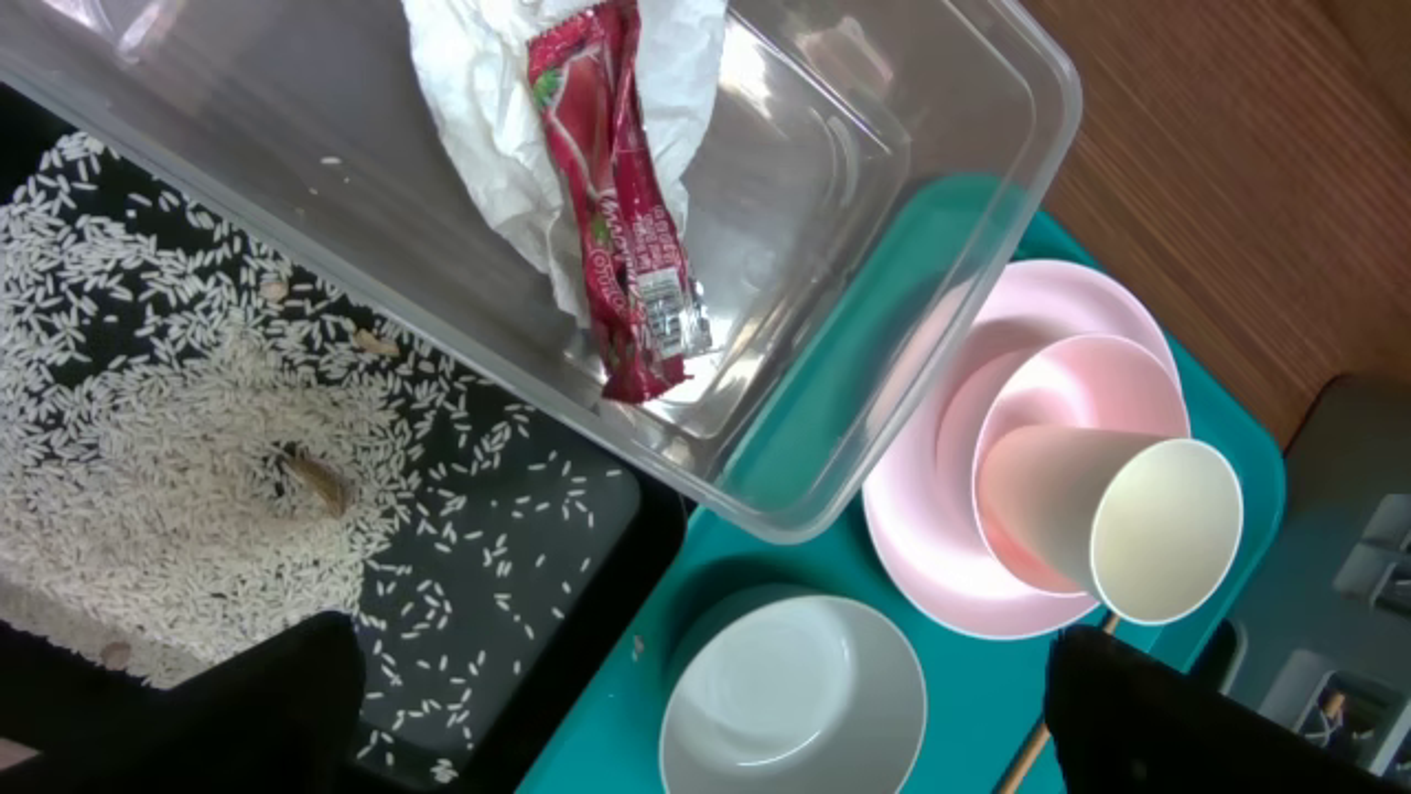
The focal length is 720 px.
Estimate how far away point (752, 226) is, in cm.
31.3
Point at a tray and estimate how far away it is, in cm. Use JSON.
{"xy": [982, 673], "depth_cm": 38.0}
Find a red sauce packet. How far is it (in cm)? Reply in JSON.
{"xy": [644, 312], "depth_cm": 27.0}
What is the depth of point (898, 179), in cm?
32.4
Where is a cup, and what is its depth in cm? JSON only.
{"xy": [1114, 499], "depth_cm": 27.0}
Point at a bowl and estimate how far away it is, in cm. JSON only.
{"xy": [796, 706], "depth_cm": 34.6}
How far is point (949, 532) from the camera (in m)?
0.357
